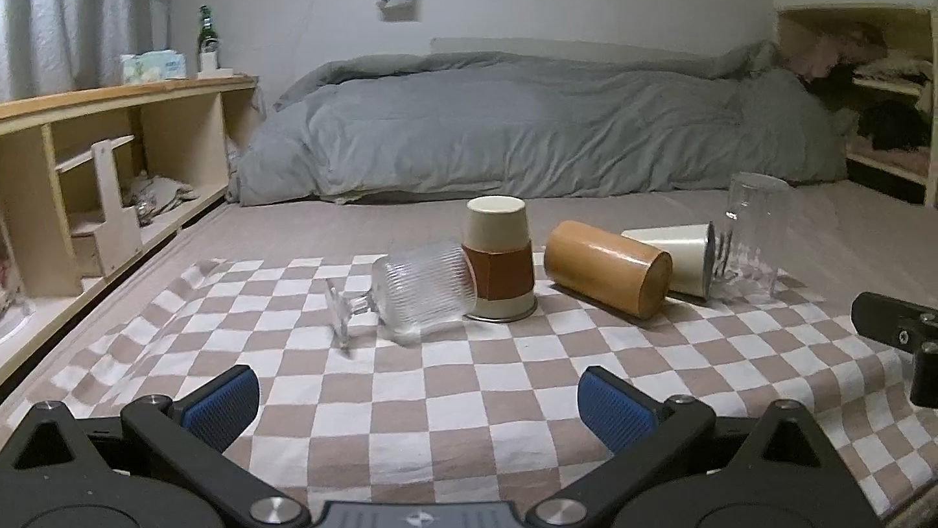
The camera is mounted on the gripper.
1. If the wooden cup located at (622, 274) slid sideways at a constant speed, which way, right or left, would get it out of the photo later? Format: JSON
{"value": "left"}
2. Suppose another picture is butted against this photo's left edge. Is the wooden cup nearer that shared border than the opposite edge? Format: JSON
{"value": "no"}
